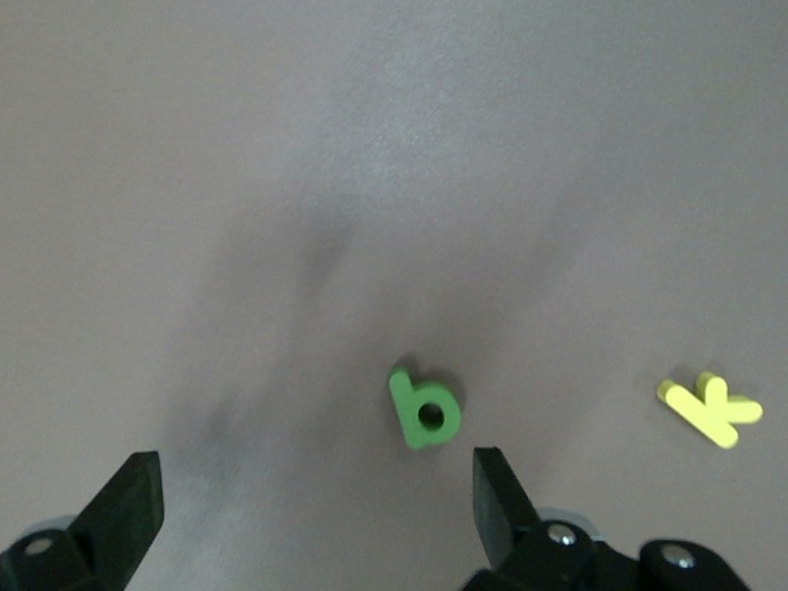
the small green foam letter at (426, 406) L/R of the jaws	right
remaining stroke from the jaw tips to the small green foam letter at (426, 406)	2.1 in
